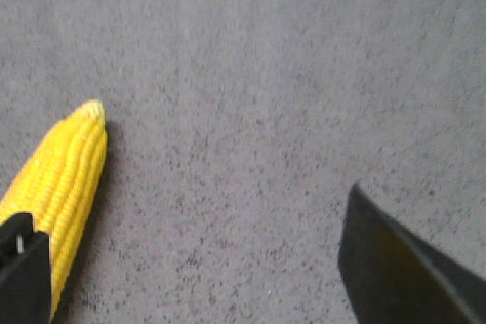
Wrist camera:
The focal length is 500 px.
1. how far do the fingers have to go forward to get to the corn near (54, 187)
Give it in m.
0.15
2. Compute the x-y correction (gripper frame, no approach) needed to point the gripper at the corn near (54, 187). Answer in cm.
left by 8 and down by 7
